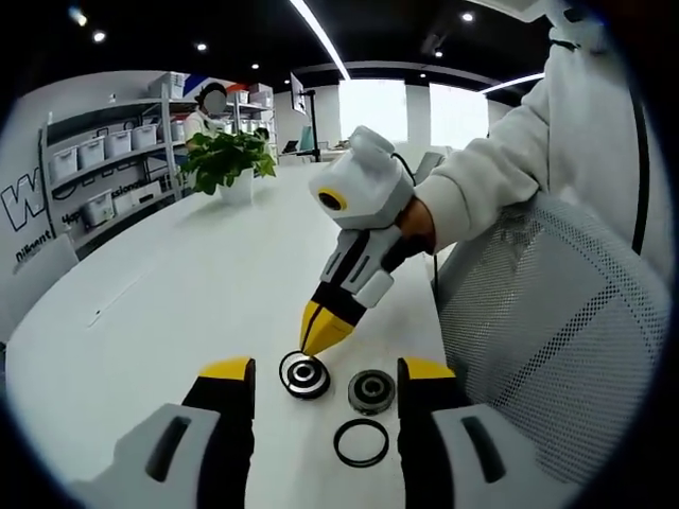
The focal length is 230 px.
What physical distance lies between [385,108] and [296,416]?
582.8 centimetres

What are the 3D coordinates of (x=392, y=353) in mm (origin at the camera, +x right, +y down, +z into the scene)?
(61, 101, 220)

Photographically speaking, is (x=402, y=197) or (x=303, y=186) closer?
(x=402, y=197)

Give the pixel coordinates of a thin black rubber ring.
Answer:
(283, 371)

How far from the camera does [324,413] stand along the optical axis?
165 mm

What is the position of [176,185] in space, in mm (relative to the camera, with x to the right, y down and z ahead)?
(-1779, -830, 1952)

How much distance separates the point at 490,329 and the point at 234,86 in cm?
478.8

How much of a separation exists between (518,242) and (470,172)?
10.0 centimetres

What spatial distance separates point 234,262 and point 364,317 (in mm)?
274

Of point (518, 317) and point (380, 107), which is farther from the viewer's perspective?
point (380, 107)

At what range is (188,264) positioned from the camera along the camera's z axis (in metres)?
0.405

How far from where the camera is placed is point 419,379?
0.086 metres

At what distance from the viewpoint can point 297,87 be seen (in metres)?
1.638

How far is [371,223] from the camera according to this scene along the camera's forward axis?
191 millimetres

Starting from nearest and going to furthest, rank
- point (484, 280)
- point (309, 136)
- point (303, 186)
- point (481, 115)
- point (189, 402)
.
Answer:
point (189, 402), point (484, 280), point (303, 186), point (309, 136), point (481, 115)

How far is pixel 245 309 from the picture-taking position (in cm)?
28.9

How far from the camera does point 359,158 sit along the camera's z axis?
0.168 meters

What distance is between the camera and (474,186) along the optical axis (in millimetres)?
202

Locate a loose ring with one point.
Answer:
(336, 443)
